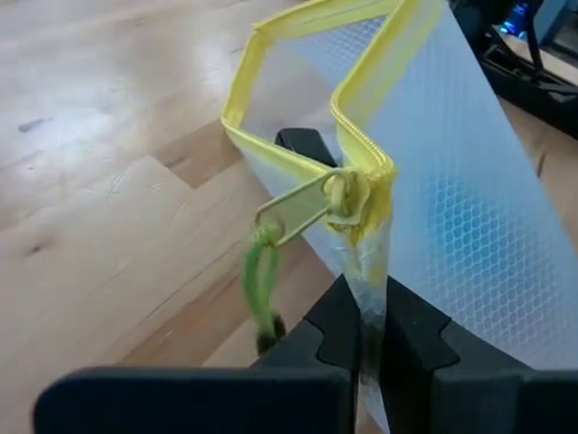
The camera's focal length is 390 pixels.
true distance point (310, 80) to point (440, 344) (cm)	34.8
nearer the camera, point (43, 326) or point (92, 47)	point (43, 326)
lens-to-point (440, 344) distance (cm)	6.3
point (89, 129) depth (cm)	29.0
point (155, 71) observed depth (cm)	34.6
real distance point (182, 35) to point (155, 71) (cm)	6.8
